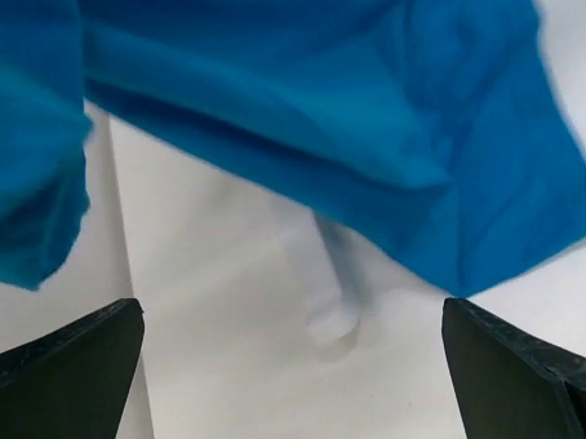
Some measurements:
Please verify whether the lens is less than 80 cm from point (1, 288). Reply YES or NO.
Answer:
YES
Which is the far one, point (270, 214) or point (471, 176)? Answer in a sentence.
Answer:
Between point (270, 214) and point (471, 176), the object deeper in the scene is point (270, 214).
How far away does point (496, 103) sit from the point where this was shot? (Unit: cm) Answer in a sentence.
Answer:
Relative to the camera, point (496, 103) sits at a depth of 27.5 cm.
